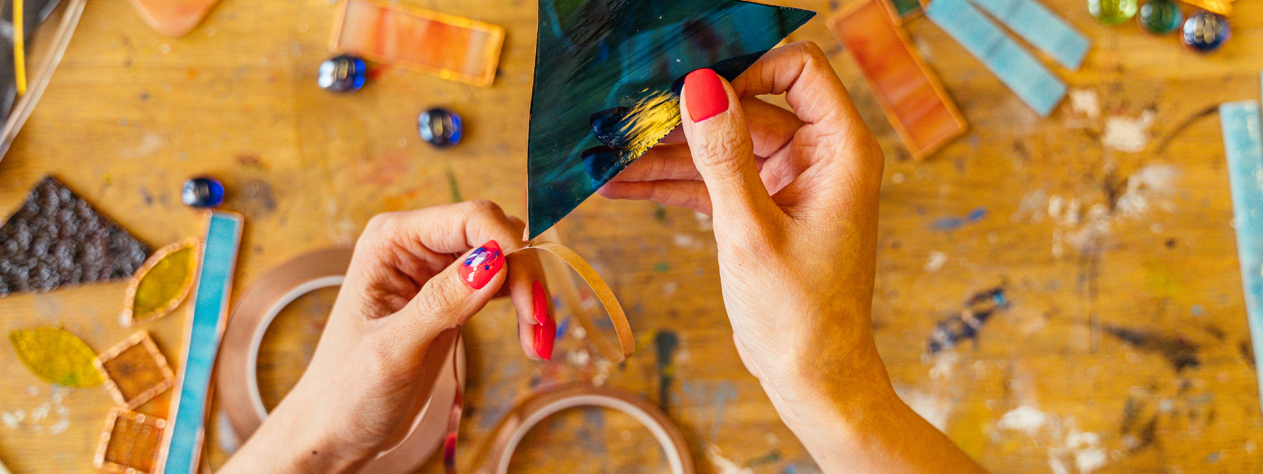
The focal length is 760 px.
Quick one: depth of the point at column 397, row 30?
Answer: Roughly 12.9 inches from the viewpoint.
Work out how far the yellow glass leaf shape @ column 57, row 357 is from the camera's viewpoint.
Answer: 12.7 inches, roughly.
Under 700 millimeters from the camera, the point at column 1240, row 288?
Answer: yes
